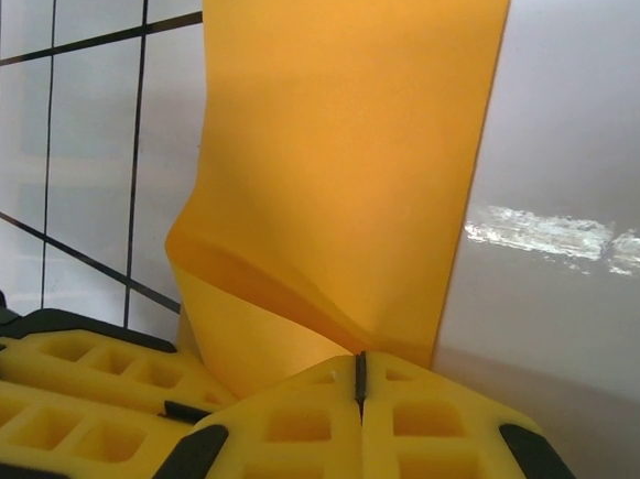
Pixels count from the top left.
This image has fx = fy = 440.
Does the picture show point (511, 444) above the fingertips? no
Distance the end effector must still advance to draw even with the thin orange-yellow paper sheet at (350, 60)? 4.3 cm
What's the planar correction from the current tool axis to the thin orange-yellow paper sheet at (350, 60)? left: 0.3 cm / up: 6.0 cm
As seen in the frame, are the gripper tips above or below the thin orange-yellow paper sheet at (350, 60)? below
